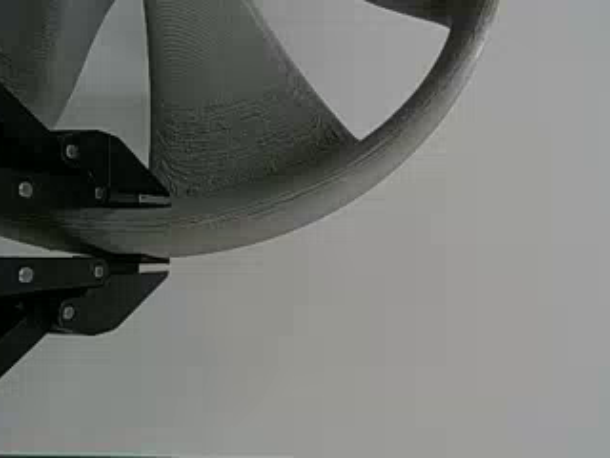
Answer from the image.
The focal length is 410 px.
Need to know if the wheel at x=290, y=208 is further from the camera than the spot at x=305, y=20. No
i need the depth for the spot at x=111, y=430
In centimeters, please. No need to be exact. Maybe 33 centimeters.
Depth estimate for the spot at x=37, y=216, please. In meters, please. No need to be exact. That's 0.12 meters.
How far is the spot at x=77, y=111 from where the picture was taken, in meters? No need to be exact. 0.37 meters from the camera.
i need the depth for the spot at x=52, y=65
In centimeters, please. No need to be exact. Roughly 16 centimeters.
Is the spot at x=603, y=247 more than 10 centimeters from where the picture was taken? Yes
